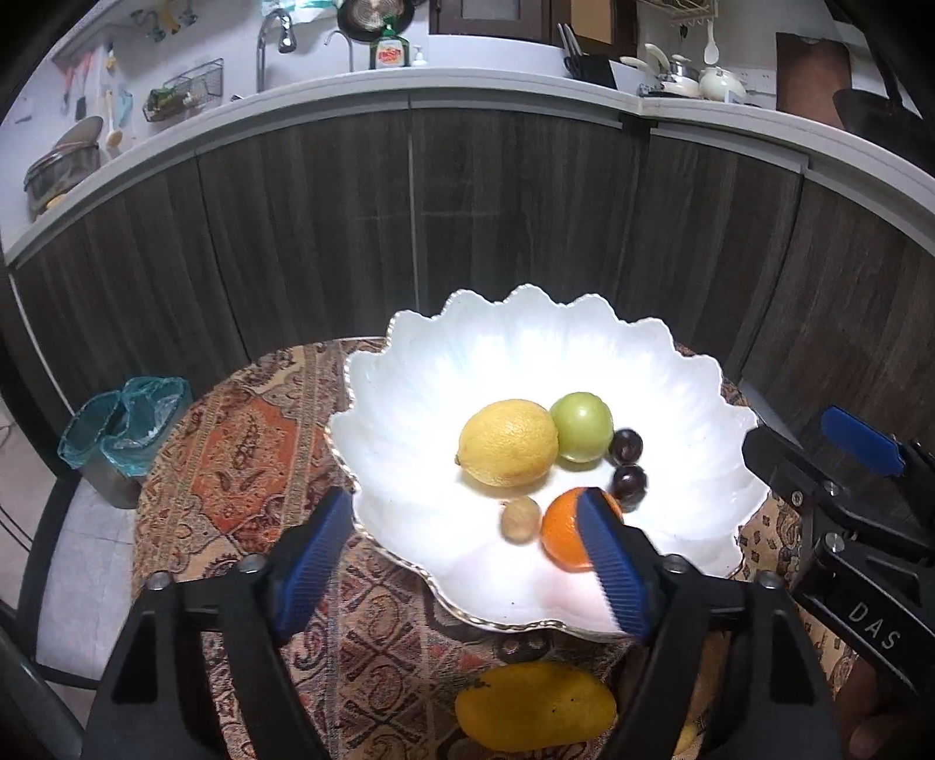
<question>How wide should I open the fingers to get around the lemon at (x=508, y=444)?
(A) 0.059 metres
(B) 0.127 metres</question>
<answer>A</answer>
<question>For the log: distance between the white scalloped bowl at (x=439, y=368) and the yellow mango at (x=524, y=695)?
(A) 0.453 metres
(B) 0.237 metres</question>
<answer>B</answer>
<question>Between the lemon at (x=508, y=444) and the white scalloped bowl, which is further from where the shot was taken?
(A) the white scalloped bowl
(B) the lemon</question>
<answer>A</answer>
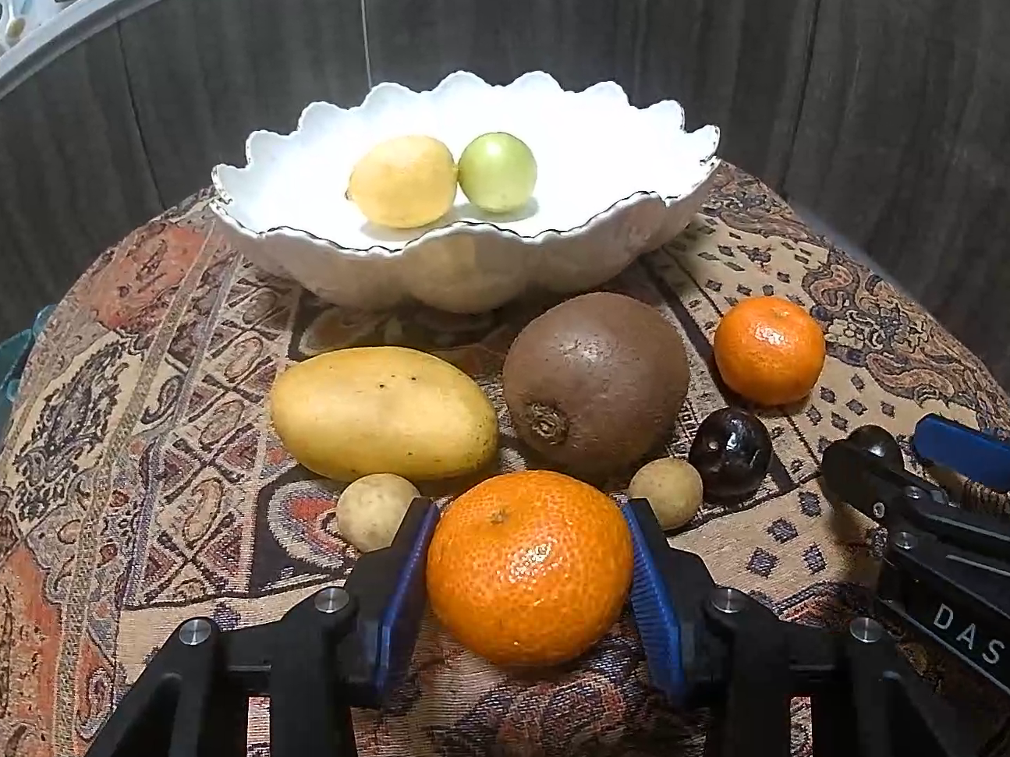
<question>How wide should I open the fingers to get around the brown kiwi?
(A) 0.029 metres
(B) 0.059 metres
(C) 0.014 metres</question>
<answer>B</answer>
<question>For the log: distance between the lemon at (x=402, y=183) and the brown kiwi at (x=597, y=376)?
(A) 0.163 metres
(B) 0.097 metres</question>
<answer>A</answer>
<question>Between the small pale round fruit at (x=371, y=507) and the white scalloped bowl, which is further from where the shot was taken?
(A) the white scalloped bowl
(B) the small pale round fruit</question>
<answer>A</answer>
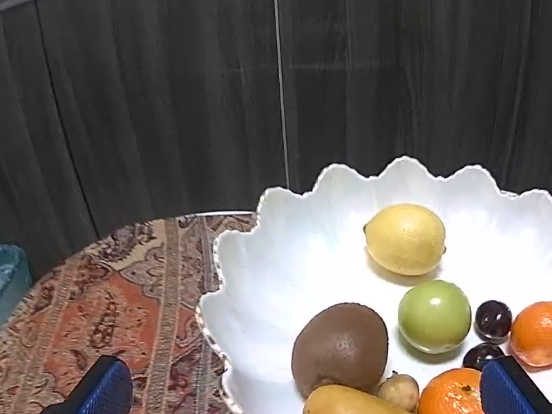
<question>How wide should I open the fingers to get around the yellow lemon?
(A) 0.034 metres
(B) 0.059 metres</question>
<answer>B</answer>
<question>For the log: distance between the green apple at (x=435, y=312) and the small orange fruit at (x=450, y=397)?
(A) 0.060 metres
(B) 0.110 metres
(C) 0.032 metres
(D) 0.201 metres</question>
<answer>A</answer>
<question>Between the yellow lemon and the brown kiwi at (x=343, y=343), which is further from where the shot was taken?
(A) the brown kiwi
(B) the yellow lemon</question>
<answer>B</answer>
